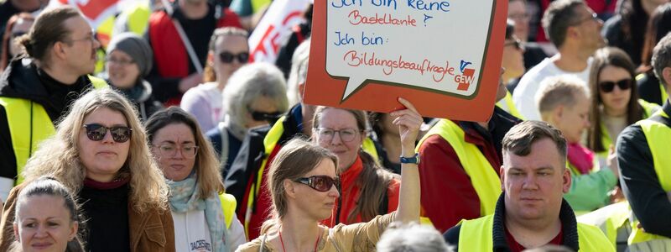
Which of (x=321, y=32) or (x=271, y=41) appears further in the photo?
(x=271, y=41)

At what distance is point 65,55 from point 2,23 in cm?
850

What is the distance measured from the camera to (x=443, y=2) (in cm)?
1113

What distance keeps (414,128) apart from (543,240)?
0.73 m

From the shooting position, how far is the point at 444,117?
11.1 meters

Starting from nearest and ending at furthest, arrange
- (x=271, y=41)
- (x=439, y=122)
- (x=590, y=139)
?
(x=439, y=122)
(x=590, y=139)
(x=271, y=41)

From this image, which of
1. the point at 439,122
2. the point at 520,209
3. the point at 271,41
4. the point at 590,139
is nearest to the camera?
the point at 520,209

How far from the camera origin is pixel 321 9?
36.3 feet

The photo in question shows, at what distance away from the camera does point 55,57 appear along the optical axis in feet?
44.9

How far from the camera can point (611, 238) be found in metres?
13.1

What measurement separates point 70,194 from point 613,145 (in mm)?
6023

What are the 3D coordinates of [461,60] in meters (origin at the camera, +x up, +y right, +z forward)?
(0.28, 0.55, 11.12)

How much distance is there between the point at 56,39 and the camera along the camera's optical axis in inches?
544

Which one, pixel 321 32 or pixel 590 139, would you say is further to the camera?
pixel 590 139

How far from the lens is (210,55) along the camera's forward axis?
1925 cm

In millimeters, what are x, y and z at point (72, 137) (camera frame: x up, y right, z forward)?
(-51, -1191, 11498)

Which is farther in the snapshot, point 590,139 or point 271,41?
point 271,41

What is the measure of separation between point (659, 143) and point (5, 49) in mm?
6777

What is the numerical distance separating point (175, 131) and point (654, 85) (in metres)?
5.86

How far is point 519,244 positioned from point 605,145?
5728 mm

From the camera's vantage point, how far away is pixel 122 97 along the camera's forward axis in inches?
464

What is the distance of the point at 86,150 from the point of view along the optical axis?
11.4 m

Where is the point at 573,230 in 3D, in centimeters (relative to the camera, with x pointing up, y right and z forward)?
(-44, 101, 1073)
